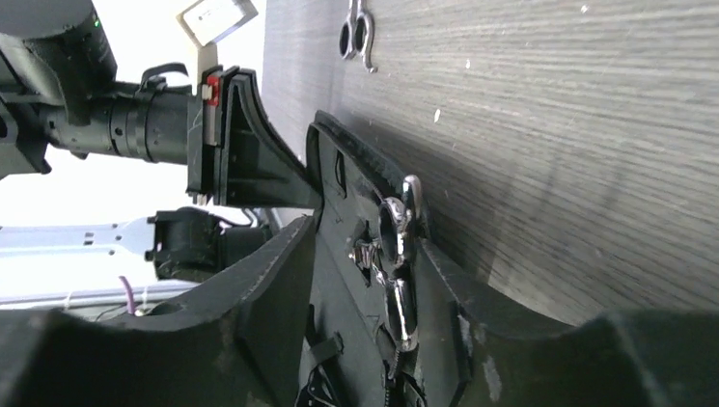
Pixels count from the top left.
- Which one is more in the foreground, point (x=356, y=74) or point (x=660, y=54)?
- Point (x=660, y=54)
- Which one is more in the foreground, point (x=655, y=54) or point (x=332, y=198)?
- Point (x=655, y=54)
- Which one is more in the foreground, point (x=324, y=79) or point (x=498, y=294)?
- Point (x=498, y=294)
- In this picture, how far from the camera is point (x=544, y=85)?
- 0.133m
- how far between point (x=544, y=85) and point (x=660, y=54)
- 0.037m
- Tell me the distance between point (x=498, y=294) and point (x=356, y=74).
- 0.232m
